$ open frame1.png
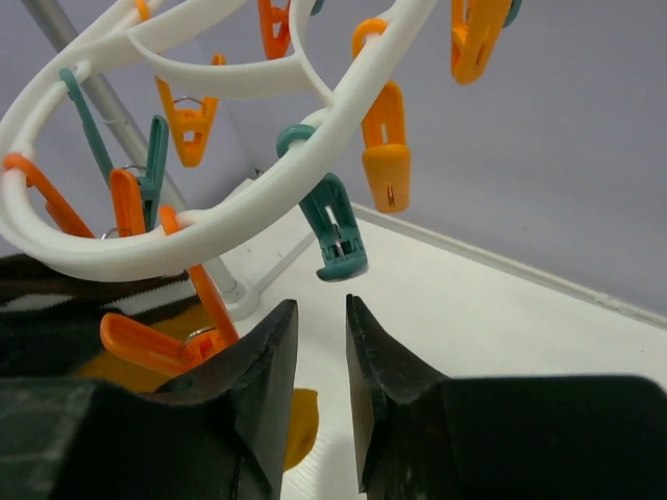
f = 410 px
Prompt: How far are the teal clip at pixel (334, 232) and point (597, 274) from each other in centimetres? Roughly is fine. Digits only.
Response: 47

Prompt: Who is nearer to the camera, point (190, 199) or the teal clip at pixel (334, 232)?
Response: teal clip at pixel (334, 232)

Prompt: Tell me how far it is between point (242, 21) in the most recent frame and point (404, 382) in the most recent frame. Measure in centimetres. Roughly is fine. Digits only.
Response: 60

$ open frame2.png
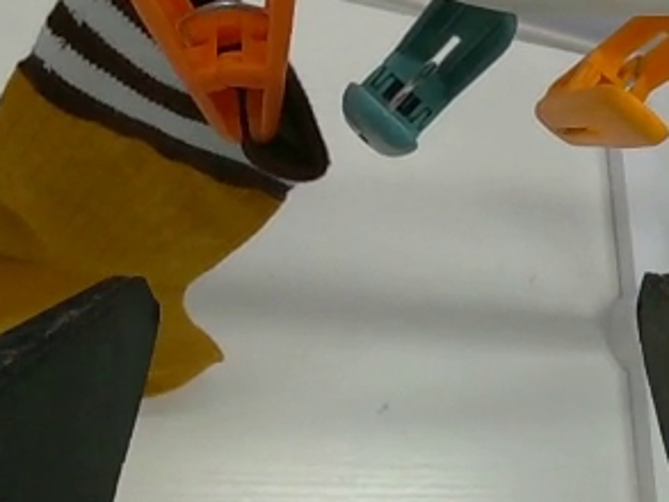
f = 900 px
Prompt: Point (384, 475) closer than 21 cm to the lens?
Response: No

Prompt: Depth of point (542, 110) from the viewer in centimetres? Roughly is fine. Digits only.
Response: 19

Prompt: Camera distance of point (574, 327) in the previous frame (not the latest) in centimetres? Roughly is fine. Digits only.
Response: 48

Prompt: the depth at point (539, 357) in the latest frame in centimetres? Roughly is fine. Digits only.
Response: 58

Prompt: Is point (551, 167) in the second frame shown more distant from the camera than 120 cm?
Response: No

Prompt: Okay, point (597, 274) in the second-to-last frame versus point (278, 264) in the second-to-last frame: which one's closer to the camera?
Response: point (597, 274) in the second-to-last frame

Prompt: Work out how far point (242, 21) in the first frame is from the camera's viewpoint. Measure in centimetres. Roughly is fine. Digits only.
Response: 55

